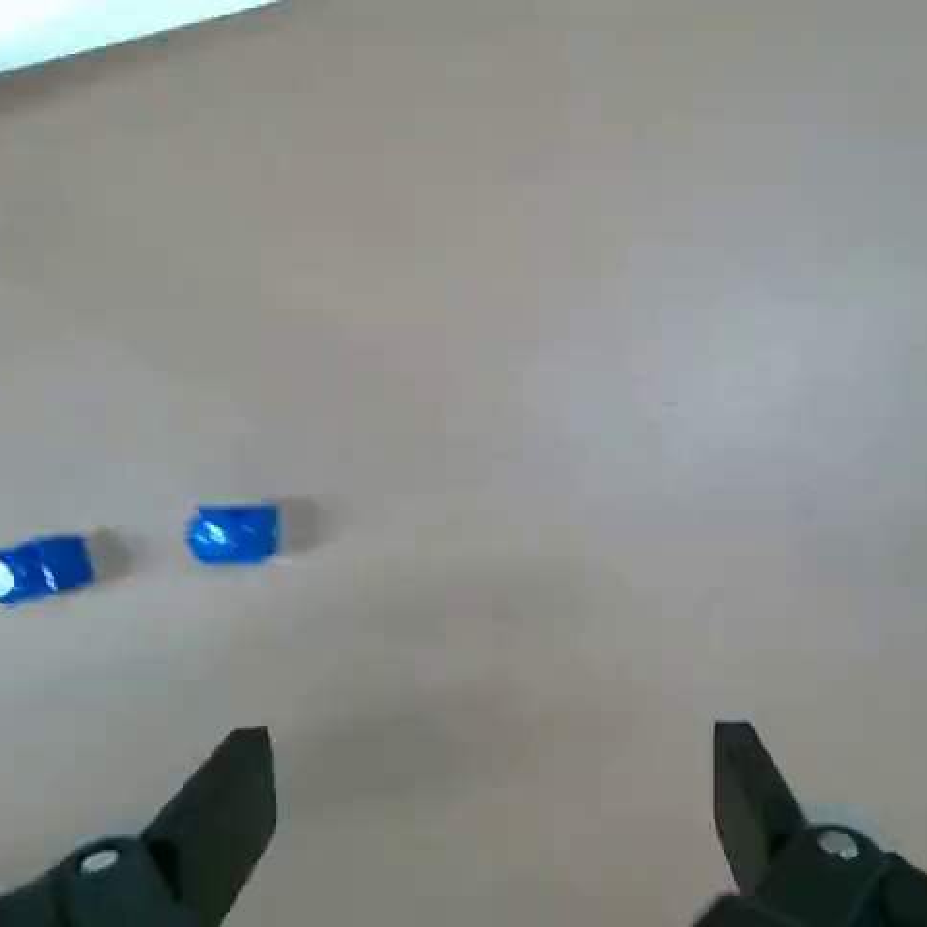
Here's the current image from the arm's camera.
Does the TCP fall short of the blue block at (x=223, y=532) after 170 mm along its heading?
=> Yes.
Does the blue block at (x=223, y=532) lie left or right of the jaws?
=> Left.
